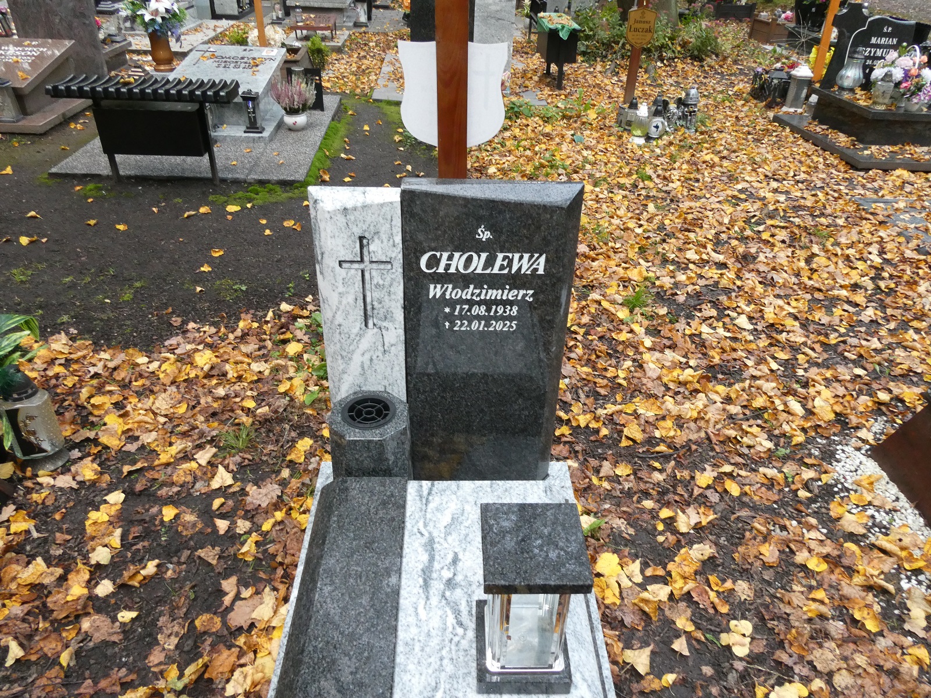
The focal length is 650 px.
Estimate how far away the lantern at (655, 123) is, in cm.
420.0
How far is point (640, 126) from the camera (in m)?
4.07
